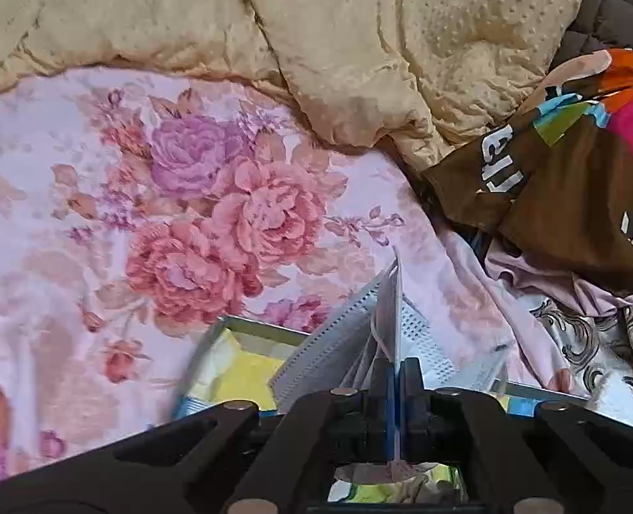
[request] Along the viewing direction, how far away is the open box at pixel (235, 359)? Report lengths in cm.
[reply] 39.9 cm.
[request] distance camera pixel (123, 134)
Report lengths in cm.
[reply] 53.7 cm.
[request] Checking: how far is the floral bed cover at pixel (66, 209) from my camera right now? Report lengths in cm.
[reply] 46.7 cm.
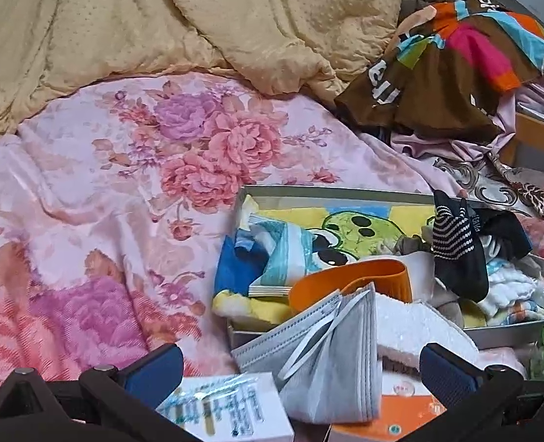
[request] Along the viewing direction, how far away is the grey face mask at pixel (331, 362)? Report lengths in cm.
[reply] 19.5 cm.
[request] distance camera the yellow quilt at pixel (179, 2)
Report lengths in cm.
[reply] 72.9 cm.
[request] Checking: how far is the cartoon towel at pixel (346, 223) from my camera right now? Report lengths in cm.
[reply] 45.6 cm.
